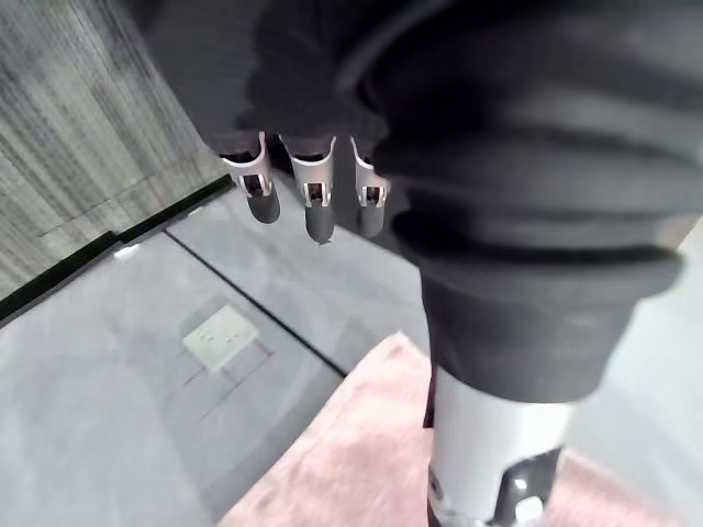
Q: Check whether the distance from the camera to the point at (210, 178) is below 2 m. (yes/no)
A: Yes.
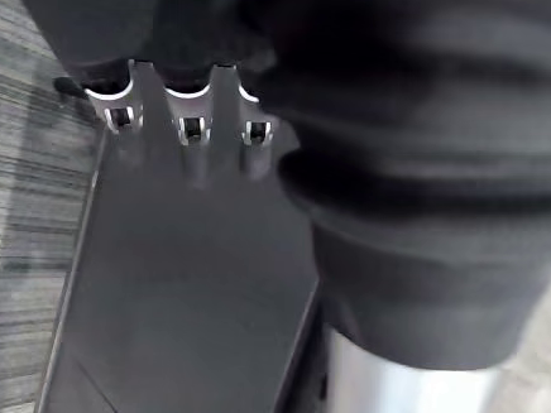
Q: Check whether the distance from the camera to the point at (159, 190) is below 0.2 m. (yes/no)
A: No.
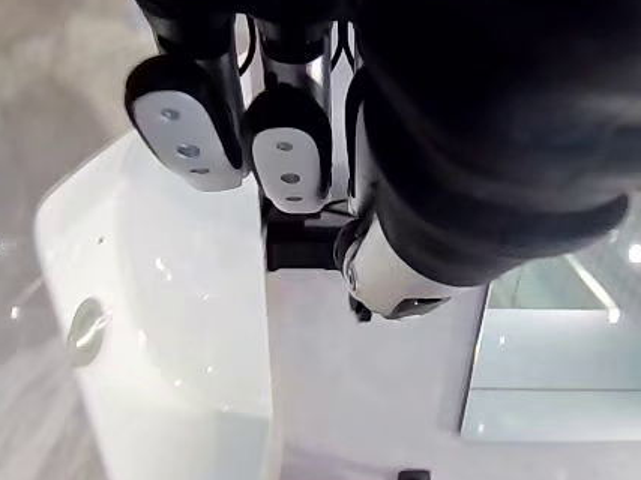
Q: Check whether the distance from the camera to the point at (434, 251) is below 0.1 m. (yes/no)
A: Yes.
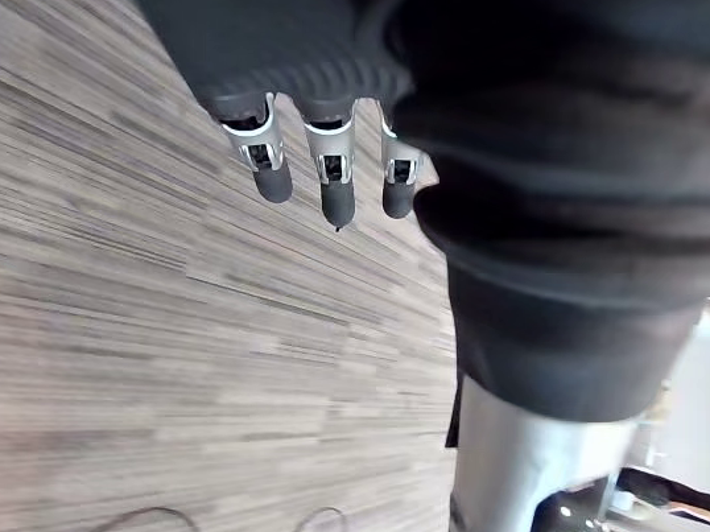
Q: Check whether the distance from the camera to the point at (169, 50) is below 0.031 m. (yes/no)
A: No.
